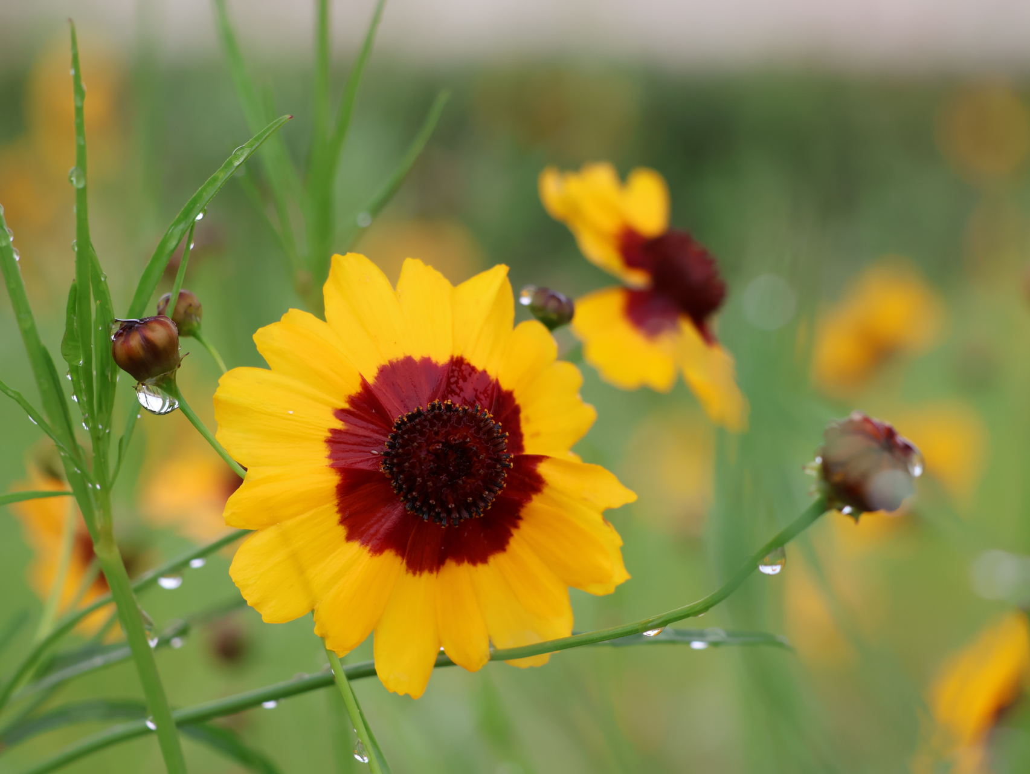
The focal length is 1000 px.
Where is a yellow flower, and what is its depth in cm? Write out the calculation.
Position in the image: (415, 473)
Edge pixels: (325, 285), (533, 662)
Apparent span = sqrt((533 - 325)^2 + (662 - 285)^2) = 431 px
True span ≈ 3.0 cm
Distance = focal length * true span / apparent span = 1000 * 3.0 / 431 = 7.0 cm
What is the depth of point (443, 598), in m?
0.069
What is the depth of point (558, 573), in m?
0.070
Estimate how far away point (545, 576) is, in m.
0.070
